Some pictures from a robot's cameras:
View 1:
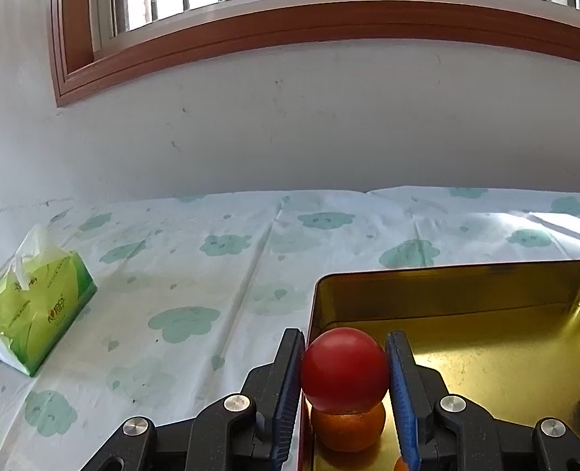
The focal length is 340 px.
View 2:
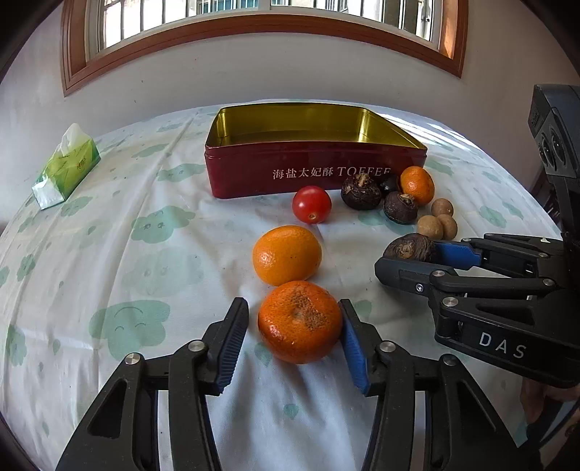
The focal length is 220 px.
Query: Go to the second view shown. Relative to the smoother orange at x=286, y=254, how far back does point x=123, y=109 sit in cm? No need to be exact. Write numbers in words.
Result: Thirty-six centimetres.
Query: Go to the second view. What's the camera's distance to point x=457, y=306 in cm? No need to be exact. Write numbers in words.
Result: Six centimetres.
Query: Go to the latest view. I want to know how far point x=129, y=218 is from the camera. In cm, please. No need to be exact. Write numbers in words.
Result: Eighteen centimetres.
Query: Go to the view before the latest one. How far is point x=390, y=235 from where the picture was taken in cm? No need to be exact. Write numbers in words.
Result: Thirty-six centimetres.
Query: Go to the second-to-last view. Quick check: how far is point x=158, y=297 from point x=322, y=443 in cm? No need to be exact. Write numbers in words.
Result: Twenty-two centimetres.
